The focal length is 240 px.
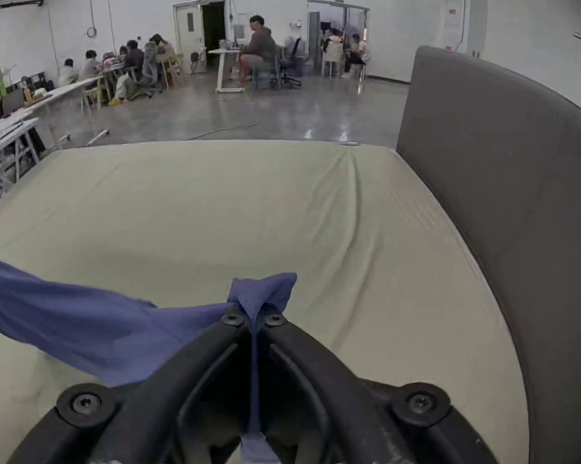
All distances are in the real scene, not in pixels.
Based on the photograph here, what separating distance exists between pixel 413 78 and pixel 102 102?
521.8cm

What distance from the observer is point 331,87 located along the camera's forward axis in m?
4.272

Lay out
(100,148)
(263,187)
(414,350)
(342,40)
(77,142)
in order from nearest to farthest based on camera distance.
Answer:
(414,350), (263,187), (100,148), (77,142), (342,40)

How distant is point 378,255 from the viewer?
585 mm

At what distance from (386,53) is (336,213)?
7.073 m

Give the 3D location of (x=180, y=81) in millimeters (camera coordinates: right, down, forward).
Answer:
(-2473, -3484, 4369)

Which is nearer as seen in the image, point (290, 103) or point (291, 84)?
point (290, 103)

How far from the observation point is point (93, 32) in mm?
3333

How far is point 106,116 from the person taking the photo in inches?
105.33

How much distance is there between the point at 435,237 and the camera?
2.102ft

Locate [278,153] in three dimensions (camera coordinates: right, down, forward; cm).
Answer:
(-4.4, -31.7, 92.5)

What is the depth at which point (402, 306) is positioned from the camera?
487mm

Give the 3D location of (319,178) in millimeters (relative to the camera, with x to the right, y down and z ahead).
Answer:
(102, -181, 807)

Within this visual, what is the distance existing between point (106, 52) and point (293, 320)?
26.087 feet

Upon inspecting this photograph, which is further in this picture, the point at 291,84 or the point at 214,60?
the point at 214,60

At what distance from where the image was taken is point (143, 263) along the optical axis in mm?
496

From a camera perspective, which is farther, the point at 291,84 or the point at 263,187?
the point at 291,84

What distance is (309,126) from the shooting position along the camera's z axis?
2.525 meters

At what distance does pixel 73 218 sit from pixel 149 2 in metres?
6.920

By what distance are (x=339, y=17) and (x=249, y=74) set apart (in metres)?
3.471

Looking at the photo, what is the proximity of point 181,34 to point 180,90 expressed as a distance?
2500mm

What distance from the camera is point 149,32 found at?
391.5 cm

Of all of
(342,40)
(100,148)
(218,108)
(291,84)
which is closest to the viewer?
(100,148)
